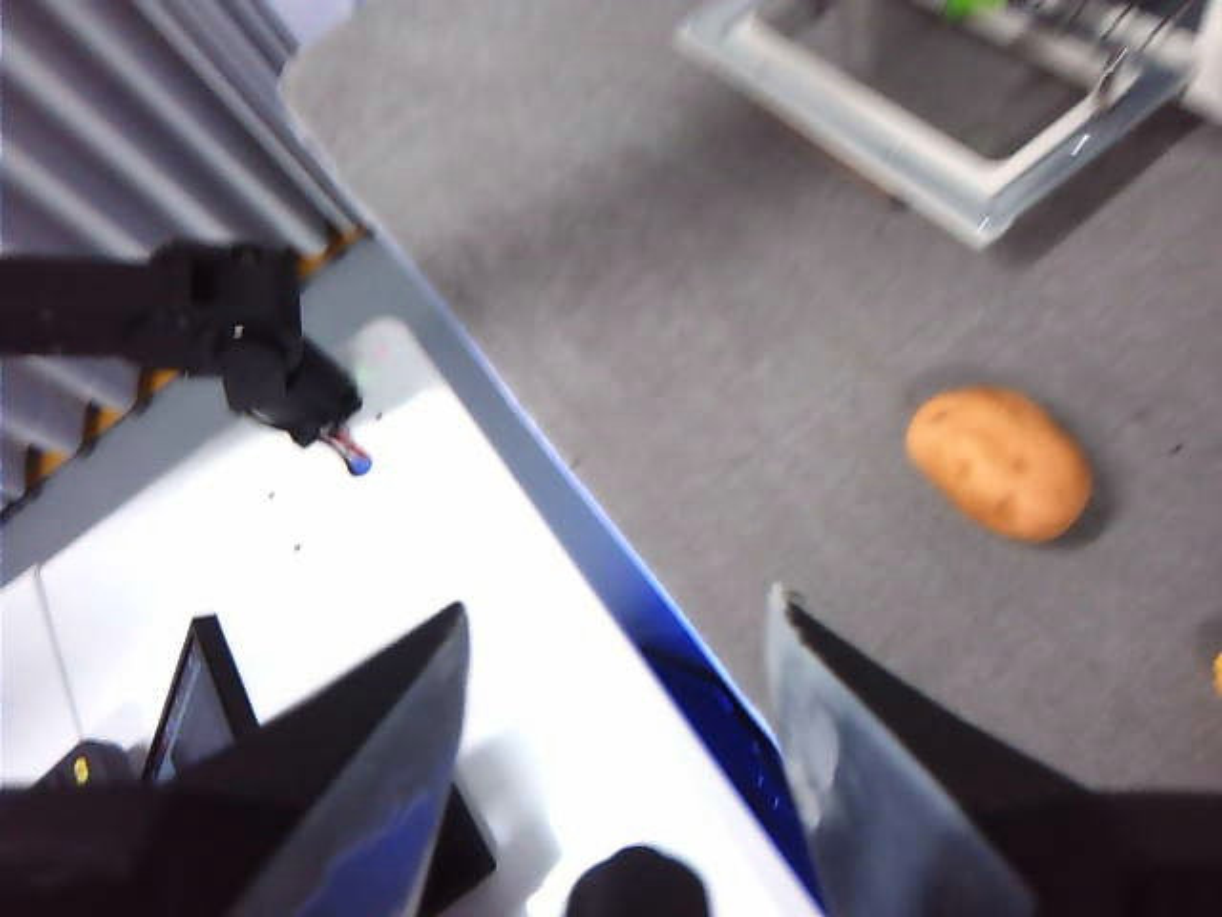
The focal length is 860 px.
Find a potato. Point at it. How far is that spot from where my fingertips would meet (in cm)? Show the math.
Where the fingertips would meet: at (625, 621), depth ≈ 13.4 cm
Potato: at (990, 447), depth ≈ 41.4 cm
Ahead = object depth - fingertip depth = 41.4 - 13.4 = 28.0 cm
Right of the fingertips ≈ 17.4 cm
Down from the fingertips ≈ -3.0 cm
Distance = sqrt(ahead^2 + right^2 + down^2) = sqrt(28.0^2 + 17.4^2 + (-3.0)^2) = 33.1 cm
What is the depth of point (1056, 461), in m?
0.41
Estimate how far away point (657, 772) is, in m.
0.45
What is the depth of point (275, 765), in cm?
8.1
